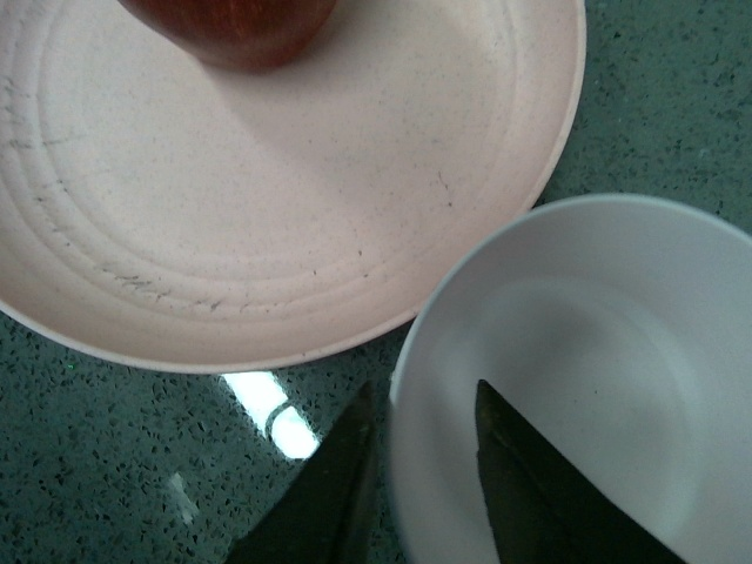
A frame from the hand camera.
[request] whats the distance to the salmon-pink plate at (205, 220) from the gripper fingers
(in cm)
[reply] 10.4
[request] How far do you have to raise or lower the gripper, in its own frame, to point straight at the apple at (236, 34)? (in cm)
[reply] up by 6.6
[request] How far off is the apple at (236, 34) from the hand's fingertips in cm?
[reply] 11.8
